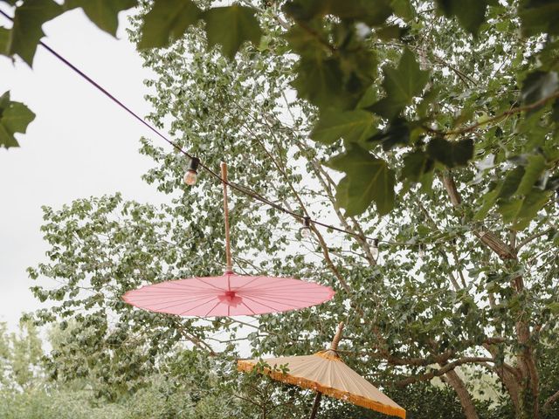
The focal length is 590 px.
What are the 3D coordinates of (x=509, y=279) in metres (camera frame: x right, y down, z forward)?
(0.81, 0.25, 2.07)

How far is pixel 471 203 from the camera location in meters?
4.58

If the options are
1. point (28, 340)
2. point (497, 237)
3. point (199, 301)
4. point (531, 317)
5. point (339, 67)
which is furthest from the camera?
point (28, 340)

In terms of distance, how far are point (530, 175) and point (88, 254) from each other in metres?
4.89

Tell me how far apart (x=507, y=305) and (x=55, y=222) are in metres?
3.92

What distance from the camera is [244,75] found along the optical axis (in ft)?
15.7

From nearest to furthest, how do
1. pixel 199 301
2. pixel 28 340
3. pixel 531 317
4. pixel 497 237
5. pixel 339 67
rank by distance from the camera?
1. pixel 339 67
2. pixel 199 301
3. pixel 531 317
4. pixel 497 237
5. pixel 28 340

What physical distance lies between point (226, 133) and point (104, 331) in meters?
1.98

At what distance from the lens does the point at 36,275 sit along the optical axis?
510 cm

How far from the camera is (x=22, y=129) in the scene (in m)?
0.60

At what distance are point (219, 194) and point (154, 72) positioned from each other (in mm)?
1303

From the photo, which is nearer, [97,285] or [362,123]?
[362,123]

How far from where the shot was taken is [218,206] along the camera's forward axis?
472 centimetres

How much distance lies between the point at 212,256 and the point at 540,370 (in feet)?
11.2

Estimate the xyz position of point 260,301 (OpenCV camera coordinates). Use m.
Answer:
(-0.09, 0.46, 2.97)

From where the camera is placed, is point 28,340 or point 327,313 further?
point 28,340

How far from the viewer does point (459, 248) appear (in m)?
5.01

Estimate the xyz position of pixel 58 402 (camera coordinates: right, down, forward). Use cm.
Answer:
(-316, 276, 839)

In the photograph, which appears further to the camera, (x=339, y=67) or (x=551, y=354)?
(x=551, y=354)

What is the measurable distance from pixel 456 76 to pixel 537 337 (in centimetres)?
226

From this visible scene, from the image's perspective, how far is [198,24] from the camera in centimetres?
45

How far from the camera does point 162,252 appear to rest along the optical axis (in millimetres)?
5043

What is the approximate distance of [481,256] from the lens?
5.02m
